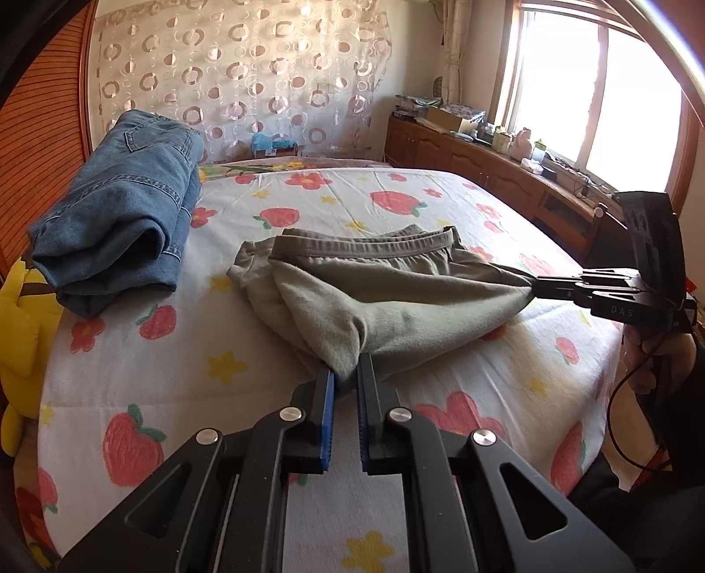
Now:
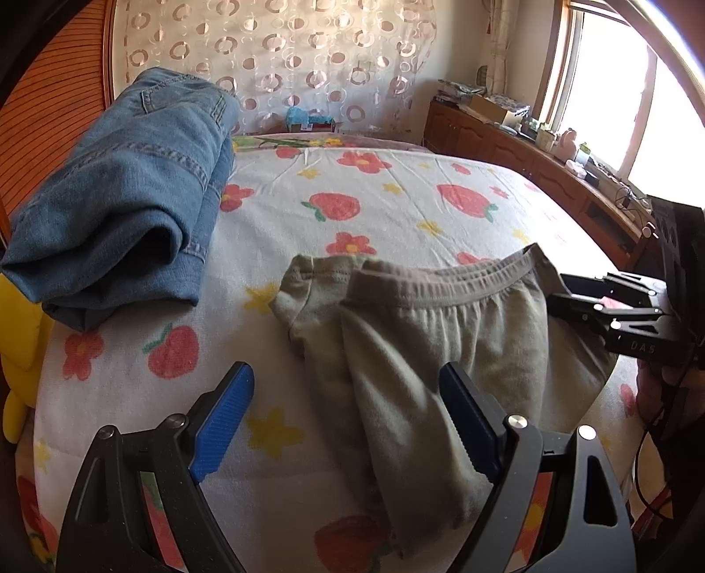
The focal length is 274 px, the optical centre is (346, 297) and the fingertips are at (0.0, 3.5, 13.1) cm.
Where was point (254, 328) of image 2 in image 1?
[217, 301]
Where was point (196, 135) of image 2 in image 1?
[171, 168]
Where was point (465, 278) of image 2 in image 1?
[371, 241]
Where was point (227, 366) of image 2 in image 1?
[197, 326]
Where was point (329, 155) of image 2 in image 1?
[279, 178]
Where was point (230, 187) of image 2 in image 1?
[198, 209]
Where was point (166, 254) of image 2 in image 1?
[154, 252]
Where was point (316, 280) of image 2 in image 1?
[257, 255]
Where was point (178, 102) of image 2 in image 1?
[155, 142]
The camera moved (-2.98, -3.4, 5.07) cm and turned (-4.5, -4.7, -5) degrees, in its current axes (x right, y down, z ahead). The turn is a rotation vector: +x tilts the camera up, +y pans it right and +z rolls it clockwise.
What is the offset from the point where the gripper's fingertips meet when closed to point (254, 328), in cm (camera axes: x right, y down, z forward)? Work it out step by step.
Same point in image 1: (217, 301)
Lens distortion: small
With the camera's turn undone = (217, 301) rotated by (4.5, 4.7, 5) degrees = (244, 270)
Shift in y = 270 - 328 = -58 px
Pixels from centre = 270 - 297 = -27 px
Depth = (focal length * move down - pixels from centre * move ahead) / shift = (274 * (-3.4) - (-27) * 5.07) / (-58) = (-931.6 - (-136.89)) / (-58) = -794.71 / (-58) = 13.7 cm
Right of the camera: about -4.8 cm
Down from the camera: about 1.6 cm
Offset = (right, down, depth) - fingertips = (-4.8, 1.6, 13.7) - (0.0, 3.5, 13.1) = (-4.8, -1.9, 0.6) cm
If I closed now, would that point be between the fingertips? maybe
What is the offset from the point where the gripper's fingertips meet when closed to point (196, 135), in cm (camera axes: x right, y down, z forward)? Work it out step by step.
Same point in image 1: (171, 168)
Lens distortion: too large to triangulate
Depth by eye: about 13.4 cm
Right of the camera: about -9.7 cm
Down from the camera: about -10.5 cm
Offset = (right, down, depth) - fingertips = (-9.7, -10.5, 13.4) - (0.0, 3.5, 13.1) = (-9.7, -14.0, 0.3) cm
If I closed now, would that point be between the fingertips? no
